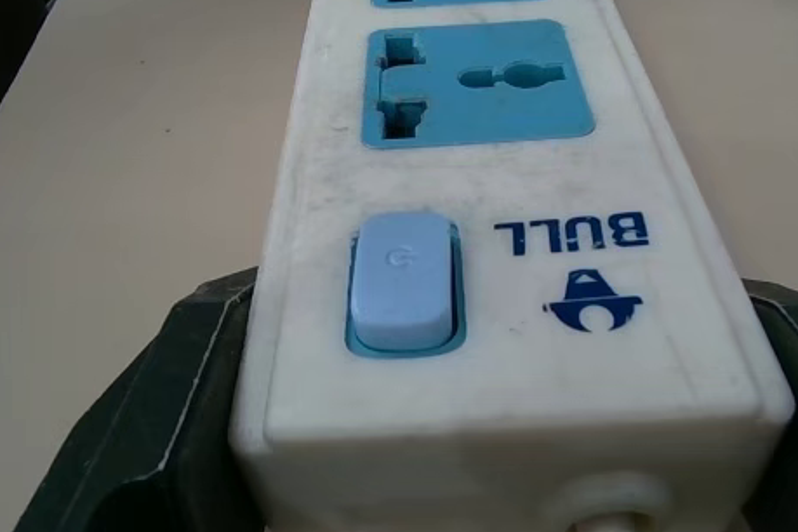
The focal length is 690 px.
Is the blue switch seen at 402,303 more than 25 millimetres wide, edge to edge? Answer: no
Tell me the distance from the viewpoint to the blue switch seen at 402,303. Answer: 70 millimetres
